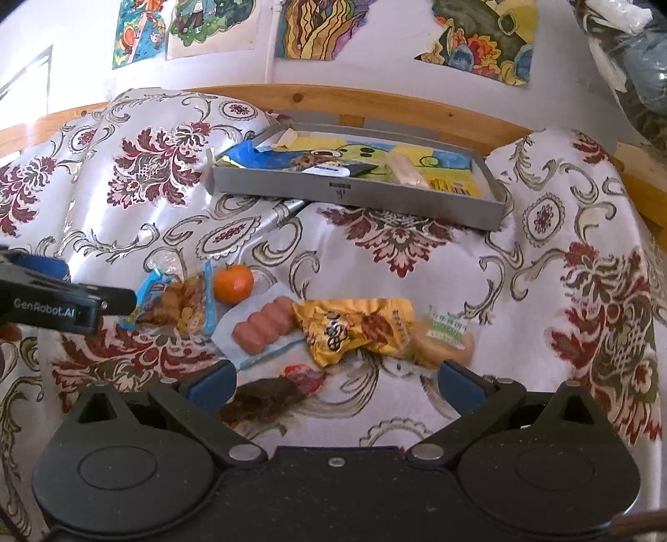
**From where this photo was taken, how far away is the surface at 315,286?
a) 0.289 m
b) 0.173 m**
a

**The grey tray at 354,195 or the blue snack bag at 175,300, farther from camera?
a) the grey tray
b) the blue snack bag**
a

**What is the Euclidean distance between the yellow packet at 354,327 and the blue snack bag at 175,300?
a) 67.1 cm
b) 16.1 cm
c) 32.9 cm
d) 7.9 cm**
b

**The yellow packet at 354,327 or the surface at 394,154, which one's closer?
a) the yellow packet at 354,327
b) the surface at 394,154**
a

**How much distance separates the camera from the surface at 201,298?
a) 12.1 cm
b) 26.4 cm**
b

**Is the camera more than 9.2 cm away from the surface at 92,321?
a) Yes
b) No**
a

